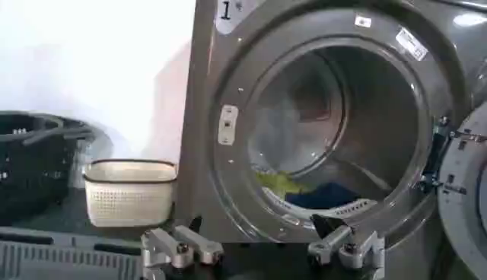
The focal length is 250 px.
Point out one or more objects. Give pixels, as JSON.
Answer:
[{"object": "dryer", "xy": [319, 130]}]

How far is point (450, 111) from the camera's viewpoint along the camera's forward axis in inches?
13.01
